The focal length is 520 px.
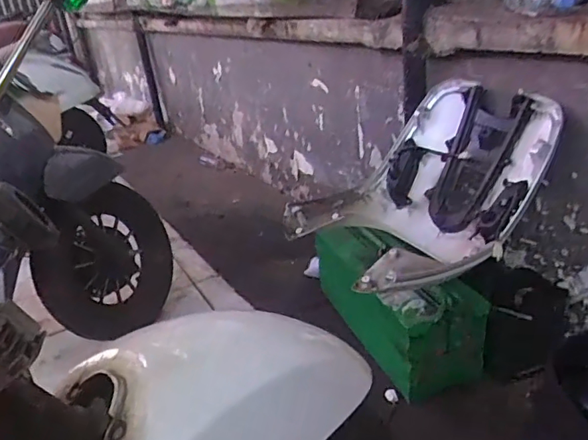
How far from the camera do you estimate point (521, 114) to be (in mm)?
1157

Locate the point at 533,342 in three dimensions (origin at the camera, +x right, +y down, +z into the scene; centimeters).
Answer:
(56.1, 28.7, 121.0)

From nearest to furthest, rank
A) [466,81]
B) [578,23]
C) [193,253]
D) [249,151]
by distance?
[578,23] → [466,81] → [193,253] → [249,151]

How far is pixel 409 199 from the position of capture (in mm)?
1347

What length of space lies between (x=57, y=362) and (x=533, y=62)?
4.871 feet

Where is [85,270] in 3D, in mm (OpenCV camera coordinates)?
(-575, 140, 1427)

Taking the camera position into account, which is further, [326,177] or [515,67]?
[326,177]

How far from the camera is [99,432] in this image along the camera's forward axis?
0.442m

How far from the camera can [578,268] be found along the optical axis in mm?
1191

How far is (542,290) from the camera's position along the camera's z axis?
1242 millimetres

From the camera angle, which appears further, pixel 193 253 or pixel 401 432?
pixel 193 253

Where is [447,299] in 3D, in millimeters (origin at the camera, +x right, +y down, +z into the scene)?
(338, 176, 1137)

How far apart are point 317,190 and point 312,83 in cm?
42.8

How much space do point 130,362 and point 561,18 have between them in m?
1.021

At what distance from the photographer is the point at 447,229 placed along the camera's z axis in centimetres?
126.5

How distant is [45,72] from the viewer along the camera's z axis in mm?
2385

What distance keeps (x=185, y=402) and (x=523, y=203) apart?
2.855 ft

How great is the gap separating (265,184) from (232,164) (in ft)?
1.615

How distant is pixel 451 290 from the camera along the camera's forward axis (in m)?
1.142

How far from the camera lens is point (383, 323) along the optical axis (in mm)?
1284

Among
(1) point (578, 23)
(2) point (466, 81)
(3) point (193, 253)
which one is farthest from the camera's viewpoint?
(3) point (193, 253)

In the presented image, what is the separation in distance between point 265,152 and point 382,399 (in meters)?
1.463

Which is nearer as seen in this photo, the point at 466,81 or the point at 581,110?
the point at 581,110
